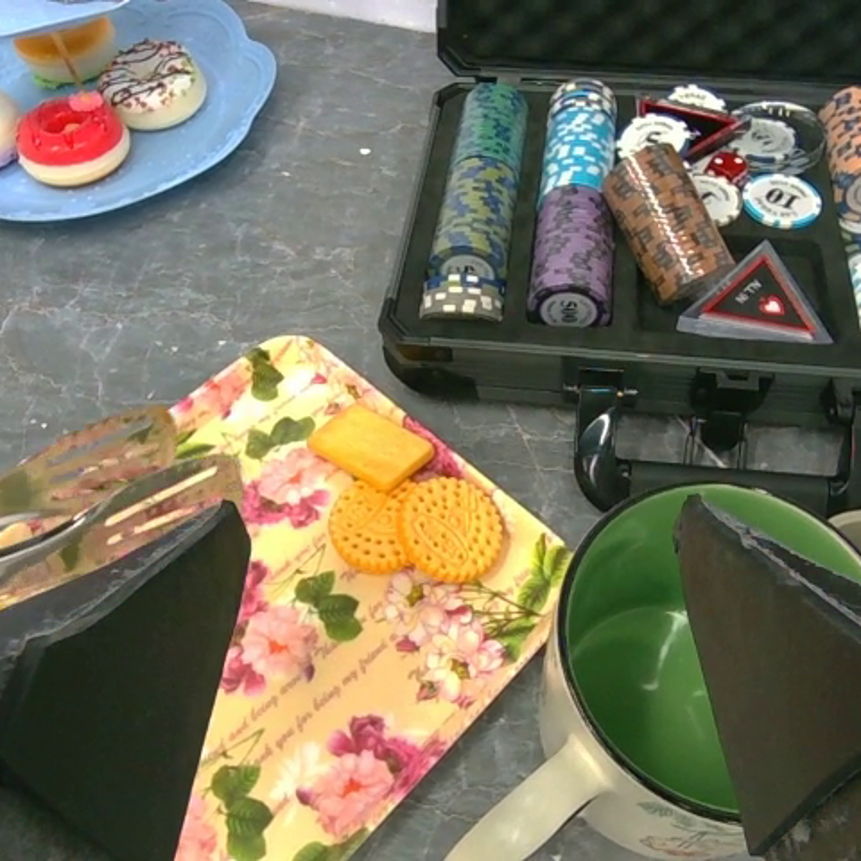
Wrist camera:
For alignment with the green-lined mug at pixel (632,770), what lateral step should the arm take?
1.8 inches right.
Is the yellow biscuit at pixel (363,443) leftward or rightward of the gripper?
Left.
Identify whether the case at pixel (759,49) is left or right of the gripper in the image.
Right.
Tool tip moves 34 inches along its heading. Still short of the case at pixel (759,49) afterwards?
No.
From this vantage point, how far off is the yellow biscuit at pixel (363,443)?
Around 14.5 inches.
